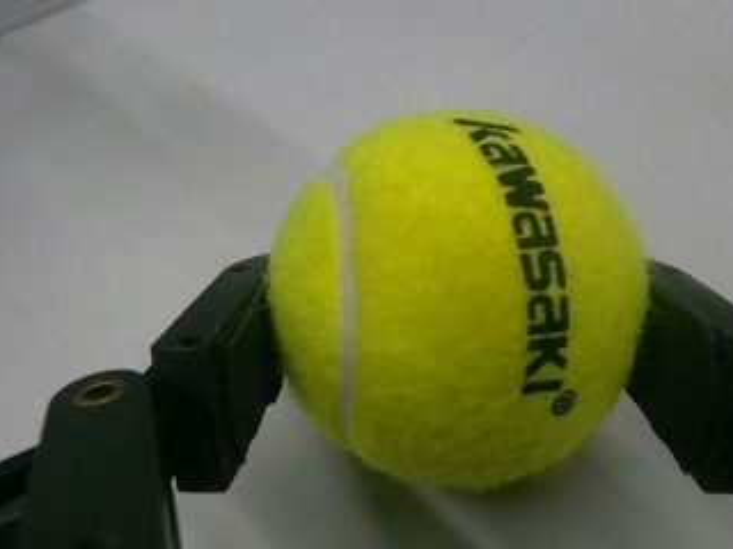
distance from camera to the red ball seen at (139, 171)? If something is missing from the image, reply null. null
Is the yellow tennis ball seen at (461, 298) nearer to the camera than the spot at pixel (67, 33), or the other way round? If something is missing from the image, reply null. the yellow tennis ball seen at (461, 298)
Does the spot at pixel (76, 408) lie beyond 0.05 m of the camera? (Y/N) Y
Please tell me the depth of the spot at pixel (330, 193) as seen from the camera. 0.072 m
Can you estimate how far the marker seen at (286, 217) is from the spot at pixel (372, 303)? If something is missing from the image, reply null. null
